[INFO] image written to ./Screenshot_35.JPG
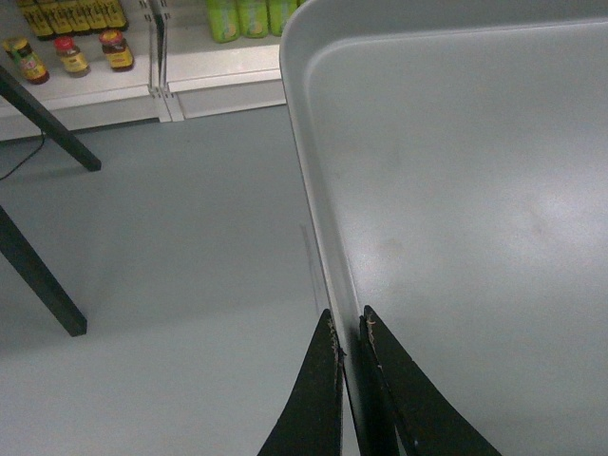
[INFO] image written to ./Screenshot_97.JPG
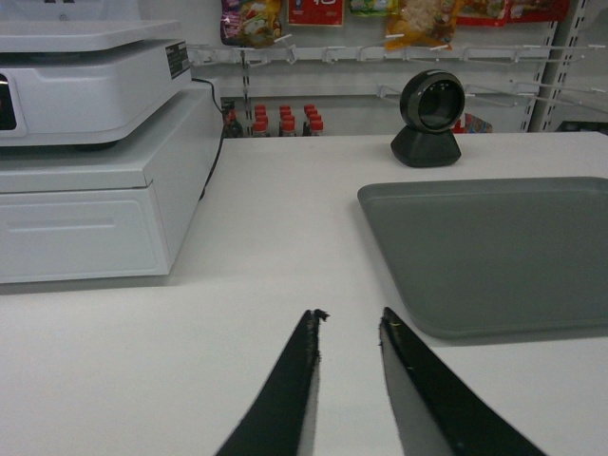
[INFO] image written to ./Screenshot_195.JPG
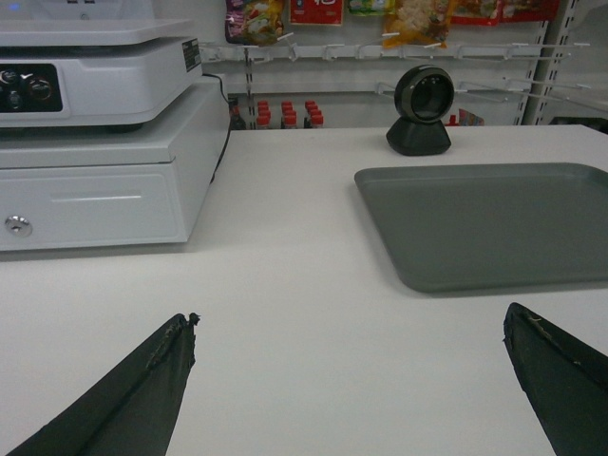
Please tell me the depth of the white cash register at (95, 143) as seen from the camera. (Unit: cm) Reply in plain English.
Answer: Roughly 33cm from the viewpoint.
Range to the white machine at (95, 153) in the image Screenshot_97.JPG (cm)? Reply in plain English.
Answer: Roughly 31cm.
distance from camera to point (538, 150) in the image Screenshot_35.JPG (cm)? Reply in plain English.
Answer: 13cm or so.
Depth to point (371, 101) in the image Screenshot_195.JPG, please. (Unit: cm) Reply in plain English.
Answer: The camera is 124cm from point (371, 101) in the image Screenshot_195.JPG.
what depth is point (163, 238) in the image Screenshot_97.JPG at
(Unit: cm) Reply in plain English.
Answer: 32cm from the camera.
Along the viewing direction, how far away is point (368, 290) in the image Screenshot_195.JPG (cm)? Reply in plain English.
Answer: 33cm or so.
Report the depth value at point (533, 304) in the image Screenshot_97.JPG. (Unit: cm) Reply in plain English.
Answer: Point (533, 304) in the image Screenshot_97.JPG sits about 31cm away.
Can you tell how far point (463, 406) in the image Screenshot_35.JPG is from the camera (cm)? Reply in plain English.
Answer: It's 9cm away.
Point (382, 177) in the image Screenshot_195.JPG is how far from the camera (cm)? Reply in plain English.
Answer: That's 53cm.
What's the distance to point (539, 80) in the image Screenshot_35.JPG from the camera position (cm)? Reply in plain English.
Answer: Point (539, 80) in the image Screenshot_35.JPG sits about 14cm away.
